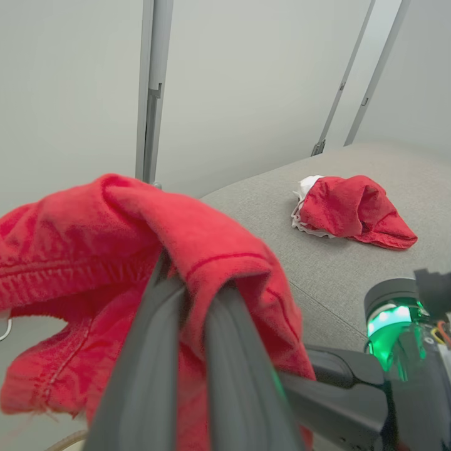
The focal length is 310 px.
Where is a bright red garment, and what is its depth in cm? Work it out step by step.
Pixel: (347, 208)
Endpoints: (354, 239), (369, 178)
Size in the image = √((369 - 354)² + (239 - 178)²) = 63 px
Real size ≈ 9.5 cm
Distance = focal length × real size / size in the image = 310 × 9.5 / 63 = 46.7 cm
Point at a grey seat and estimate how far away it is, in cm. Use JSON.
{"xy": [441, 195], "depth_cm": 71.2}
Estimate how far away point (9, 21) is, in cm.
43.7
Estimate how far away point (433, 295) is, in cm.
9.0
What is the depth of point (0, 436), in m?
0.51
